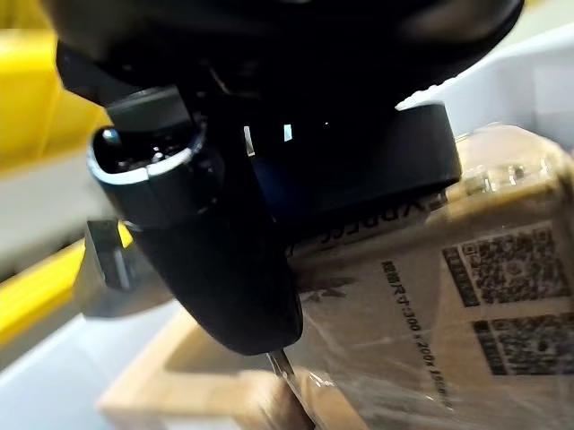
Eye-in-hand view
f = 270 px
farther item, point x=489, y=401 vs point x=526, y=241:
point x=489, y=401
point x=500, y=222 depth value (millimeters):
62
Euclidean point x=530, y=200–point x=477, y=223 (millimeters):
11
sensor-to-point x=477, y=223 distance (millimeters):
63
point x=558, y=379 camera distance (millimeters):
76
